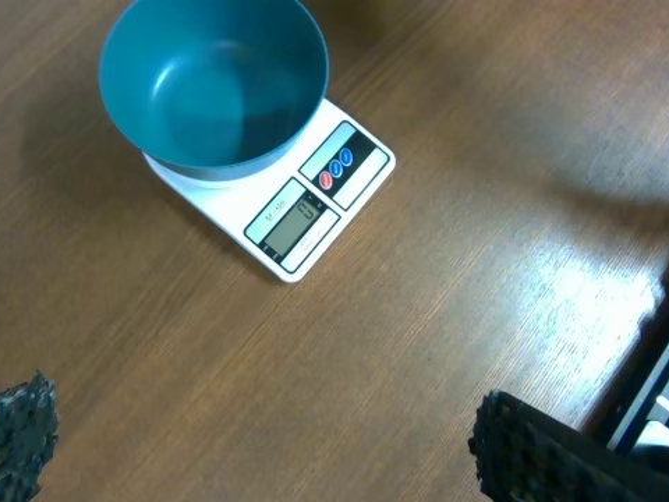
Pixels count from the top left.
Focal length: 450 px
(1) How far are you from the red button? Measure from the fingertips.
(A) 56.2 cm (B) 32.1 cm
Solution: (B)
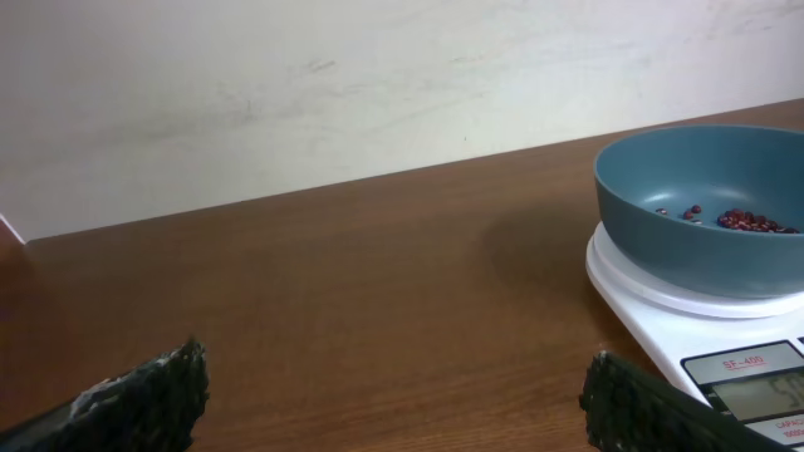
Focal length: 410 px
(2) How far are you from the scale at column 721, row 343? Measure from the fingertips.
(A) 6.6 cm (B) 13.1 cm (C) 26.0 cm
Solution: (C)
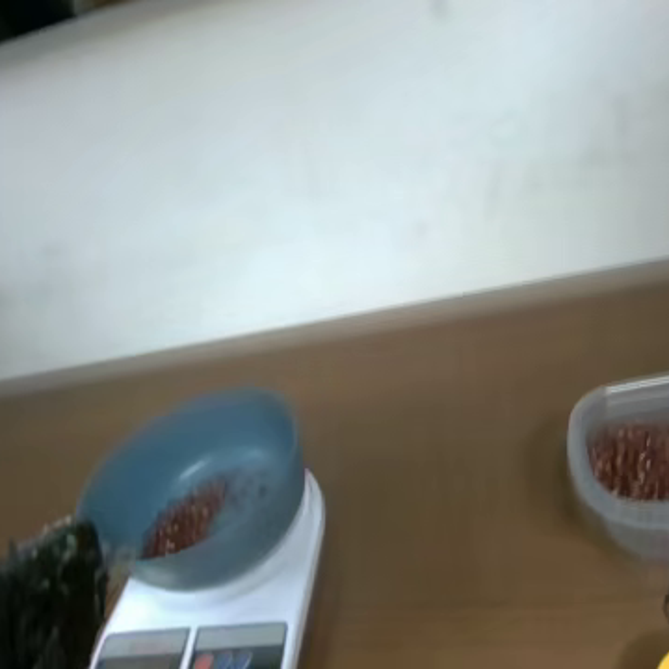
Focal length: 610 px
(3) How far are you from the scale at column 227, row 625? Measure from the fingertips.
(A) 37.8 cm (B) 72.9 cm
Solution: (A)
